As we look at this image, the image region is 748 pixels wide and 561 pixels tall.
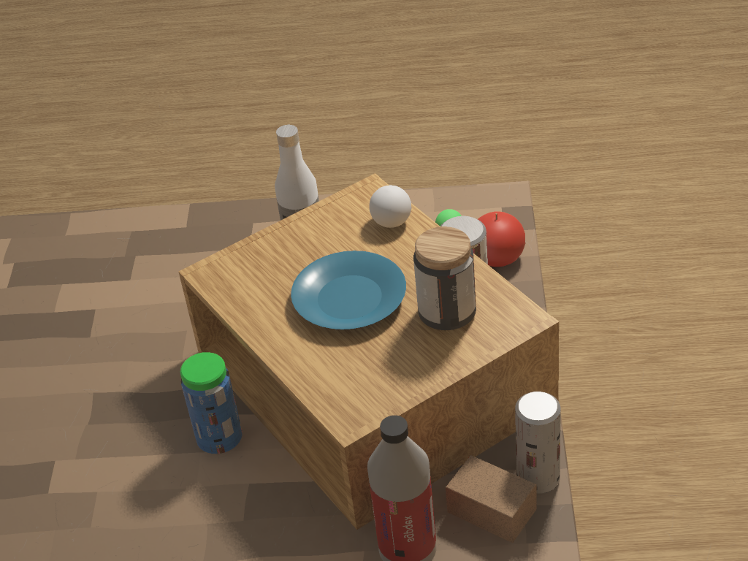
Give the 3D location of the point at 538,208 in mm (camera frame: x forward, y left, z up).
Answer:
(3153, -386, 169)

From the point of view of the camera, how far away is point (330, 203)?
1.864m

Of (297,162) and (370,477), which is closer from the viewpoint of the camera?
(370,477)

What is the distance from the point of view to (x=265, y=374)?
1824mm

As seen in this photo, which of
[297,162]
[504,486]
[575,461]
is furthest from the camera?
[575,461]

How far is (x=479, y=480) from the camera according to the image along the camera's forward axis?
1.610 meters

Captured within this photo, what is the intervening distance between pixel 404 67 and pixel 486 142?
0.418 meters

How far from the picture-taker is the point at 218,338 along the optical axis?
1876mm

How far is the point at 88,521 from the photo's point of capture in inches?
66.08

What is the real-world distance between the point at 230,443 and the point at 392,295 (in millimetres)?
284

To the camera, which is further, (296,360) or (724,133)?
(724,133)

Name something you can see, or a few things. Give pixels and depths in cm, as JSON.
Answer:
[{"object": "jar", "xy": [445, 278], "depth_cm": 159.2}, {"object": "plate", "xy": [348, 289], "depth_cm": 172.3}]

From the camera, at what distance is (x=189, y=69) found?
3.732 m

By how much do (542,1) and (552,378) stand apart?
7.643 ft

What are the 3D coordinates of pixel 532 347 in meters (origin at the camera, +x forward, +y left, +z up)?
(1.648, -0.195, -0.082)

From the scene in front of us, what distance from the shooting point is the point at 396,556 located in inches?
61.63

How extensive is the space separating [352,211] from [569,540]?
543mm

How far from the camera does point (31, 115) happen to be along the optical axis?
11.900 feet
